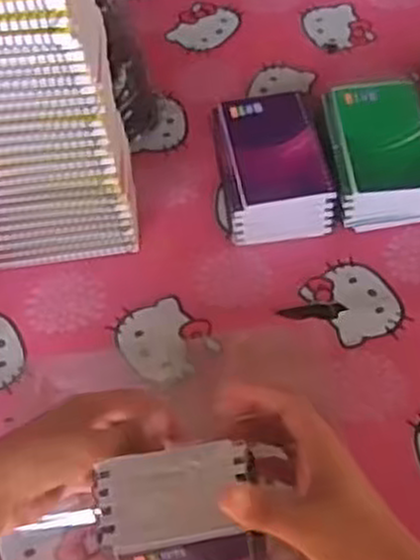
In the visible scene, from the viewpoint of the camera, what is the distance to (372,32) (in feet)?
2.937

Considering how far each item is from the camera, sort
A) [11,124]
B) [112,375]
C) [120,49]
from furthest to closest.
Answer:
[120,49]
[112,375]
[11,124]

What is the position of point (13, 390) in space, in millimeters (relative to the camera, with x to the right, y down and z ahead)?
(-159, 89, 670)

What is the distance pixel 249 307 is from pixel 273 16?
40.5 cm

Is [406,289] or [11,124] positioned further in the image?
[406,289]

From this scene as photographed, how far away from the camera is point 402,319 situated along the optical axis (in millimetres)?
678

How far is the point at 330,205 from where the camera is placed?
0.700 metres

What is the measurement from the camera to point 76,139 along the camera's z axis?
617 millimetres

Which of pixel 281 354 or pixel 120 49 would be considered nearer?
pixel 281 354

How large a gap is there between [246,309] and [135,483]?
0.242 m

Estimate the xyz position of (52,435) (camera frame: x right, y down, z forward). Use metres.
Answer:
(-0.097, 0.096, 0.507)

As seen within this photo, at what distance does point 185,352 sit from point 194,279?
72mm

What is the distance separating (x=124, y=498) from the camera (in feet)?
1.558

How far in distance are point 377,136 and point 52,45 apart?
0.315 metres

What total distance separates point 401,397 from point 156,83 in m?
0.436

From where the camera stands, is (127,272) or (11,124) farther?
(127,272)

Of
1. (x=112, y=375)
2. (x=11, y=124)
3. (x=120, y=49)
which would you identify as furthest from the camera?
(x=120, y=49)

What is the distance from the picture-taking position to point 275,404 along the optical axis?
0.485 metres

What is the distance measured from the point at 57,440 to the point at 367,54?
1.890 feet

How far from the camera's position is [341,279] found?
706 millimetres

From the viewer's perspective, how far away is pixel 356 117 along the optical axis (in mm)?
730

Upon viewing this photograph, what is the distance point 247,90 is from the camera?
0.852 metres

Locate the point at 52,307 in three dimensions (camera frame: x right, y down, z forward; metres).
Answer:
(-0.138, 0.023, 0.714)
